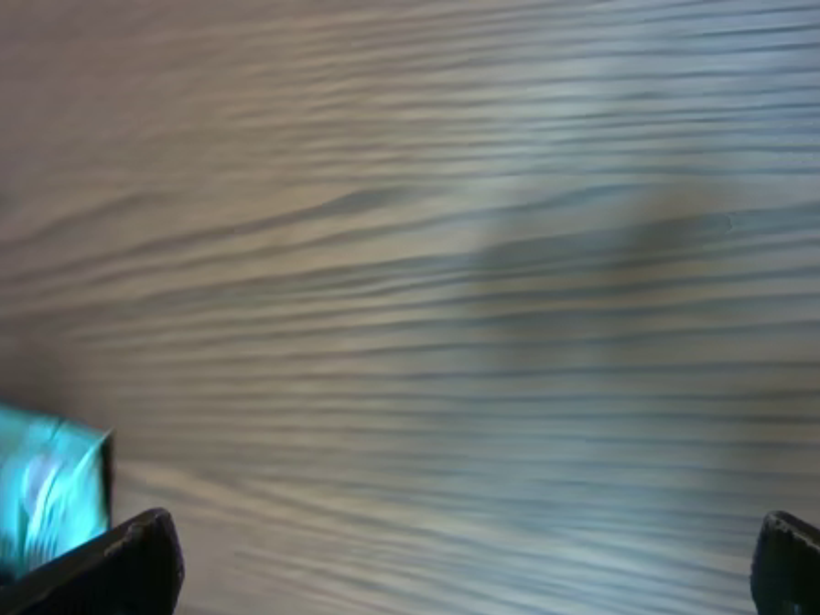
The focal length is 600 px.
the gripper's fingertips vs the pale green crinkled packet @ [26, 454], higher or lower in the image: lower
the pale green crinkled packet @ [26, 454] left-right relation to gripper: left
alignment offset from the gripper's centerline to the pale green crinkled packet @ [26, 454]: 7.9 inches left; 3.7 inches down
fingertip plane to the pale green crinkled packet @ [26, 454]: 5.7 inches
